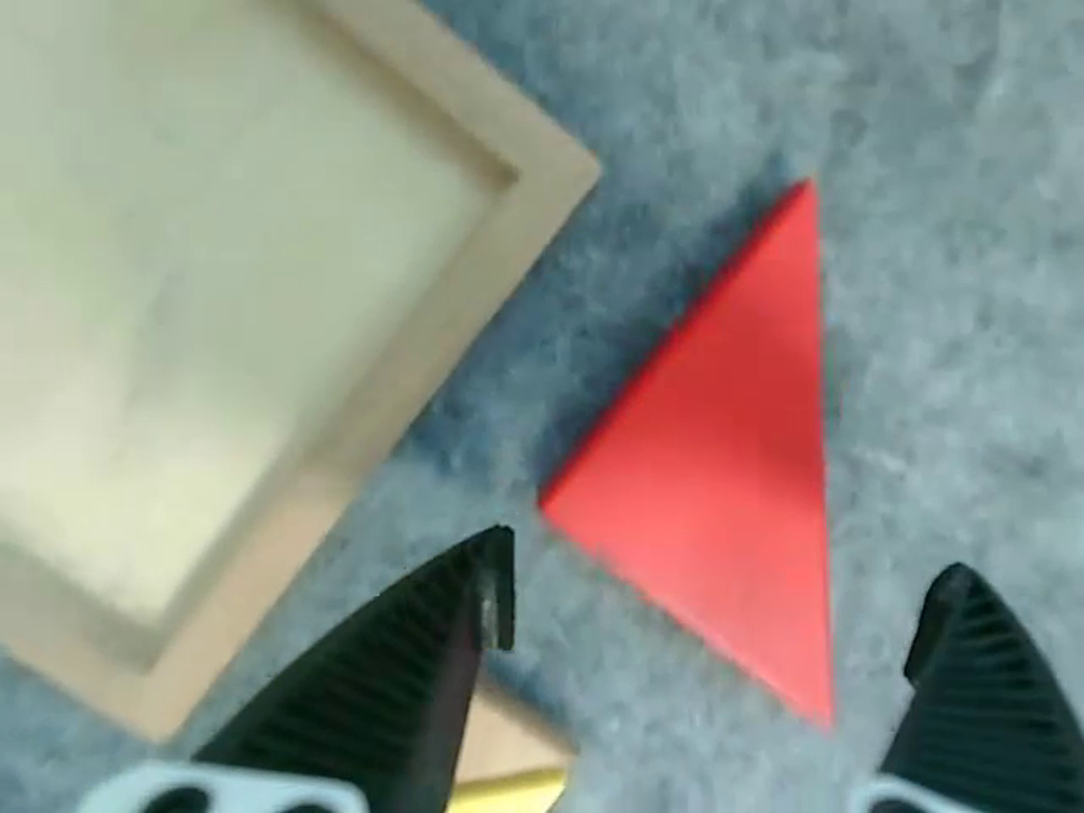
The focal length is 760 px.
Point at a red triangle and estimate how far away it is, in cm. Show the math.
Location: (730, 459)
Edges: (566, 461), (824, 453)
Apparent span = √((824 − 566)² + (461 − 453)²) = 258 px
Real span ≈ 4.3 cm
Depth = focal length × real span ÷ apparent span = 760 × 4.3 ÷ 258 = 12.7 cm
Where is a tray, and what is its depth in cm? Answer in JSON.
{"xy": [405, 365], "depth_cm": 12.0}
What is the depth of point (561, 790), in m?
0.135
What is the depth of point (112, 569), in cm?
12.7
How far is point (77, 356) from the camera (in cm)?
12.2
